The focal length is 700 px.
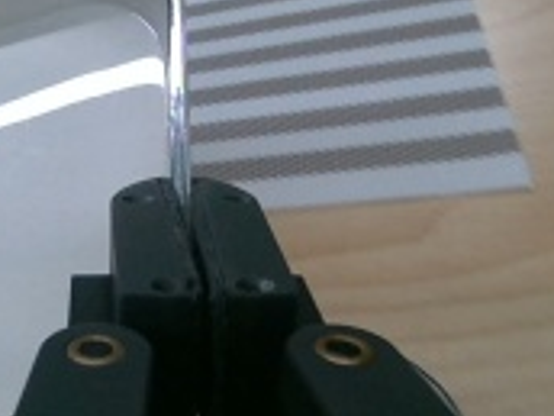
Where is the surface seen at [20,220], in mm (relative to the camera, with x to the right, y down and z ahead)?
(-52, 3, 136)

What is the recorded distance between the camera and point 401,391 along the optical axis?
0.067 m

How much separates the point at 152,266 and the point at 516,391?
135mm

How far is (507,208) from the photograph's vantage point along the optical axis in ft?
0.738

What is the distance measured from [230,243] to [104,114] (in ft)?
0.248

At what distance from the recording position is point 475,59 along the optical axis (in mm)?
272

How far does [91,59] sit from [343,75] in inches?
5.51

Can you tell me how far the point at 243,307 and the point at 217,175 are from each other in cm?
18.2

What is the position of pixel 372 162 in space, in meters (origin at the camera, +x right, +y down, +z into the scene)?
(0.030, -0.015, 0.246)

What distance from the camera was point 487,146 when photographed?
0.242 metres

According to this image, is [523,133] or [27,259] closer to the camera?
[27,259]

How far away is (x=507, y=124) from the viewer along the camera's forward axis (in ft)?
0.813

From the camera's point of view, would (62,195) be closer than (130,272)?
No

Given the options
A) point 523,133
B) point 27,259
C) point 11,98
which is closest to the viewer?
point 27,259

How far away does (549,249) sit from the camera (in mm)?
213

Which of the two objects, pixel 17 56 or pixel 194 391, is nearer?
pixel 194 391

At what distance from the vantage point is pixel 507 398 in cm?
18.5

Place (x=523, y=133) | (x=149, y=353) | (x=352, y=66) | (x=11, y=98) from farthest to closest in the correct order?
1. (x=352, y=66)
2. (x=523, y=133)
3. (x=11, y=98)
4. (x=149, y=353)

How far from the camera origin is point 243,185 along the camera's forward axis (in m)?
0.248

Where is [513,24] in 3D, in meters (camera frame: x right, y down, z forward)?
(0.085, -0.068, 0.283)

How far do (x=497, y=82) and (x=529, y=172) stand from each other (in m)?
0.044

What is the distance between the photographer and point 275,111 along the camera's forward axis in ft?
0.893
